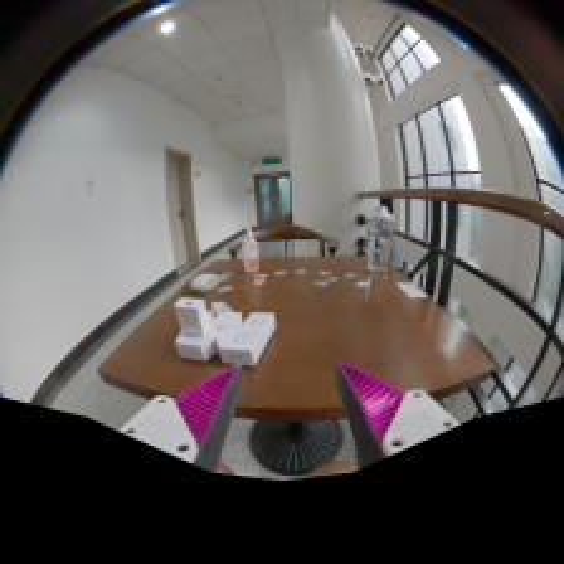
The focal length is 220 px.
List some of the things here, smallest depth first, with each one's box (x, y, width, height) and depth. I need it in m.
- white box: [383, 390, 75, 66]; 0.067 m
- white box: [121, 395, 78, 68]; 0.068 m
- white box: [217, 312, 60, 53]; 0.301 m
- white box: [174, 327, 43, 36]; 0.307 m
- white box: [174, 297, 38, 40]; 0.315 m
- white box: [212, 312, 30, 25]; 0.362 m
- small paper piece: [398, 282, 30, 15]; 0.525 m
- clear plastic bottle: [368, 206, 27, 68]; 0.577 m
- white plastic bottle: [242, 227, 17, 45]; 0.691 m
- brown wooden chair: [227, 224, 113, 35]; 1.406 m

